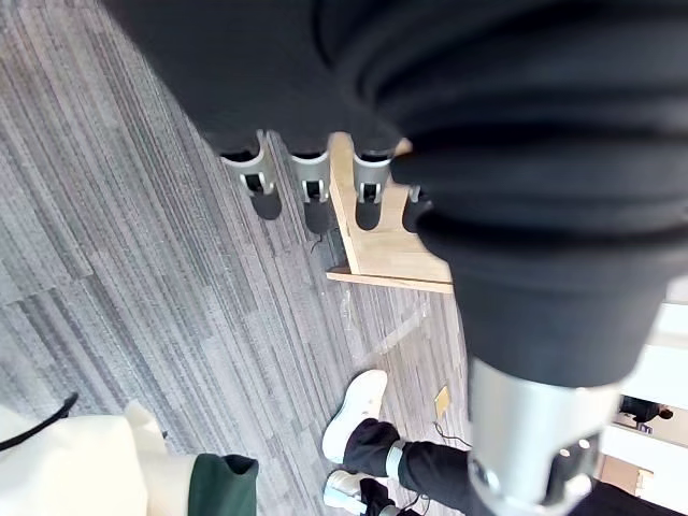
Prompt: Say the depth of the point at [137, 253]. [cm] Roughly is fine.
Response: ~55 centimeters

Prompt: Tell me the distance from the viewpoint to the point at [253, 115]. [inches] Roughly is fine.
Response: ~3 inches

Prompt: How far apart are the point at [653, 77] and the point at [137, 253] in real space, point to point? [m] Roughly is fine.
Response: ~0.65 meters

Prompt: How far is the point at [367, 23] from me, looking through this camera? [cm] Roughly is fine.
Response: ~5 centimeters

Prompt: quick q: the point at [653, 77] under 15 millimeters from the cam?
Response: No

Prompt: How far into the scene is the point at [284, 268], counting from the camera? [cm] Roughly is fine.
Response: ~77 centimeters

